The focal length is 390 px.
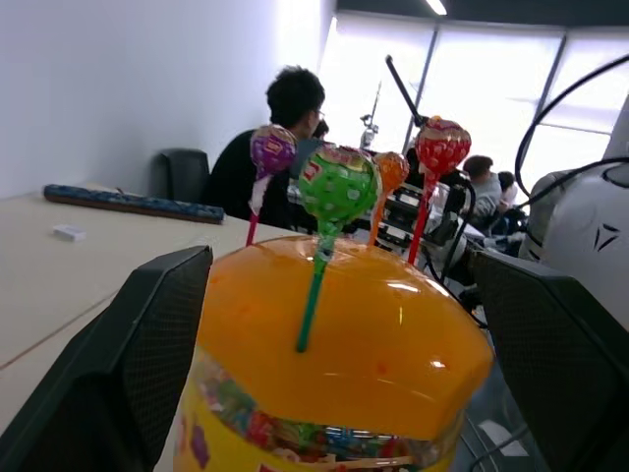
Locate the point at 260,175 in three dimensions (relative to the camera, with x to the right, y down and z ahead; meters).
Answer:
(-0.026, -0.033, 0.206)

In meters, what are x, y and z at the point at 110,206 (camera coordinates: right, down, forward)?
(-0.447, -0.071, 0.871)

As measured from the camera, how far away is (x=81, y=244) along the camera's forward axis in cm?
63.9

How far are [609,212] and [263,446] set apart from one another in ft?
0.959

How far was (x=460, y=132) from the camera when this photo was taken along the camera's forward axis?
196mm

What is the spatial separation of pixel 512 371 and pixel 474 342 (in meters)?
0.075

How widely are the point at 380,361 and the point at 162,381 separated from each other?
0.084 metres

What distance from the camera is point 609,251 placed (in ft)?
0.886

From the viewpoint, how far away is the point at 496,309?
9.1 centimetres

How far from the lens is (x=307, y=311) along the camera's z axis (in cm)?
13.9

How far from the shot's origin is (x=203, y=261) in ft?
0.326

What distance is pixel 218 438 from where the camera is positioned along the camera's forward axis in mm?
147

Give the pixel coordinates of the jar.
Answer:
[334,344]

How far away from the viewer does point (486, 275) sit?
0.097 meters

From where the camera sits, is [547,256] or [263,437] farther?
[547,256]

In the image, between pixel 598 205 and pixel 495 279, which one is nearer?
pixel 495 279

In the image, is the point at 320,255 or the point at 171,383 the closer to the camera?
the point at 171,383
